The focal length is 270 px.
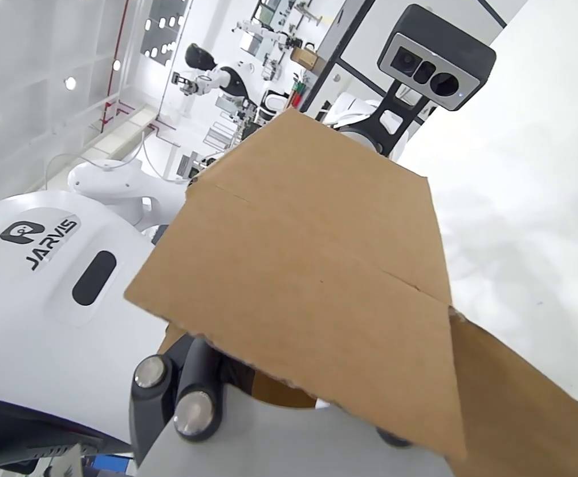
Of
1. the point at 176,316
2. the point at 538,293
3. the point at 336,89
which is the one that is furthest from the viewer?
the point at 336,89

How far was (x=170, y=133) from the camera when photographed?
5.81 metres

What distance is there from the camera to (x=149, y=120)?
18.801 ft

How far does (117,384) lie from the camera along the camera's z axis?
27.5 cm

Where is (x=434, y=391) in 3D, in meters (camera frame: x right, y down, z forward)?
(0.033, 0.035, 0.061)

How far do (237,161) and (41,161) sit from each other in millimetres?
6287

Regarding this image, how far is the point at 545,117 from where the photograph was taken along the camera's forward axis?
1.248 ft

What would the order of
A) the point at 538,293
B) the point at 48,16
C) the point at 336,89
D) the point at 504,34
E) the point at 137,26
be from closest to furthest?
1. the point at 538,293
2. the point at 504,34
3. the point at 336,89
4. the point at 48,16
5. the point at 137,26

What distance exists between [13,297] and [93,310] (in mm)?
63

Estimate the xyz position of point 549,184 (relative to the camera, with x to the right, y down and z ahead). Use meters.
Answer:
(0.366, -0.075, 0.348)

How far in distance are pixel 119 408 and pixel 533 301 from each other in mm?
486

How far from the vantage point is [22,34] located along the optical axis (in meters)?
3.38

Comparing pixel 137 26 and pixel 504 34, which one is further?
pixel 137 26

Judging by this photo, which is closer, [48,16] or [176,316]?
[176,316]

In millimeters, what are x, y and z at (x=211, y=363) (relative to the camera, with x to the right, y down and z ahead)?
(-19, 30, 68)

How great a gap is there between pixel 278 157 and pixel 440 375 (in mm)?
88

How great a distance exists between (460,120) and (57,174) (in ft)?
20.65

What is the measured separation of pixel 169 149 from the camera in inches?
229.14

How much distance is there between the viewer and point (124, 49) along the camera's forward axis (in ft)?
17.79

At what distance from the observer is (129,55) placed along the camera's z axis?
216.60 inches

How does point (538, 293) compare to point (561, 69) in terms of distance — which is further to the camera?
point (561, 69)

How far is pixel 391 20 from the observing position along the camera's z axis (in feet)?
2.50

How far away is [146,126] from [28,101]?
2.03 metres
